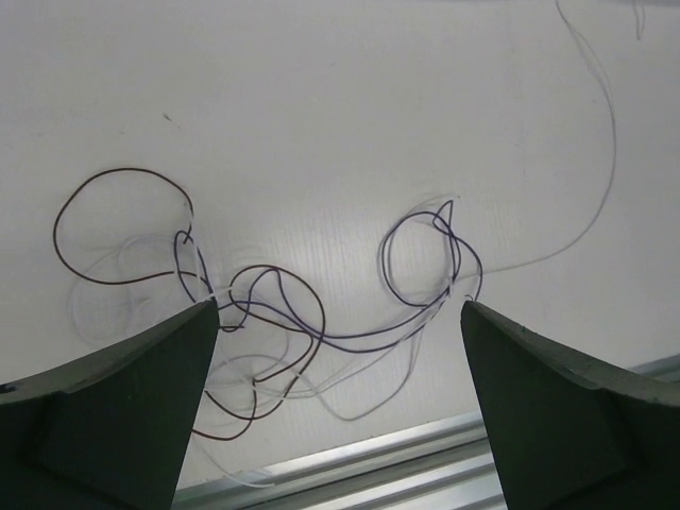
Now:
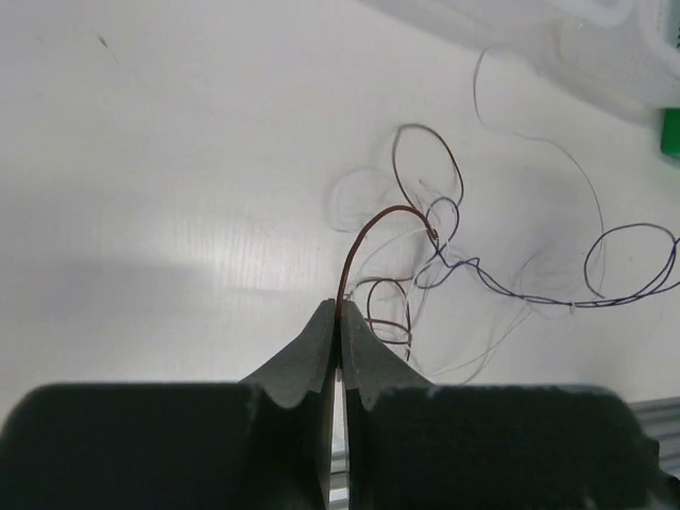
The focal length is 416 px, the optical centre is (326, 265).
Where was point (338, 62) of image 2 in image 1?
[367, 57]
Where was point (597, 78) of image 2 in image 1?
out of view
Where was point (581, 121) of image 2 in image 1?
out of view
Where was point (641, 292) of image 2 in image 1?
out of view
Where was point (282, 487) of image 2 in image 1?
on the gripper
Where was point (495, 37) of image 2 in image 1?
out of view
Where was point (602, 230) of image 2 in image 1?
out of view
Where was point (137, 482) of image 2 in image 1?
on the gripper
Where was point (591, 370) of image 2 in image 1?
out of view
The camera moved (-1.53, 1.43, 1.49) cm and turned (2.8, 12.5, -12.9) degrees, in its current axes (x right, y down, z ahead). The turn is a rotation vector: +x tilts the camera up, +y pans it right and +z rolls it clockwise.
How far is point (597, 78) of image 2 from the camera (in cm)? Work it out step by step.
In image 1: out of view, so can't triangulate
Estimated depth ≈ 44.6 cm
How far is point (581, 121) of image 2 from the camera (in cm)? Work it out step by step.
In image 1: out of view, so can't triangulate
Estimated depth ≈ 46.1 cm
